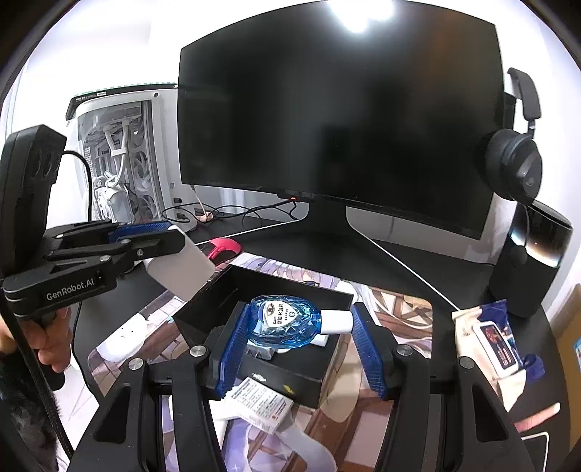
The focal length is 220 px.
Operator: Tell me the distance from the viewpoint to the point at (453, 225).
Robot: 26.2 centimetres
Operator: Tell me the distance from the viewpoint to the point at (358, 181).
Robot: 29.9 centimetres
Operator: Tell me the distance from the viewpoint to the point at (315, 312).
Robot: 11.3 centimetres
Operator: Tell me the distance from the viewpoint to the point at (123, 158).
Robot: 32.7 centimetres
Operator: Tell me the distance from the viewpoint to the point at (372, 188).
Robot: 29.5 centimetres
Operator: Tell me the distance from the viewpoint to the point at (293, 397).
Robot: 19.1 centimetres
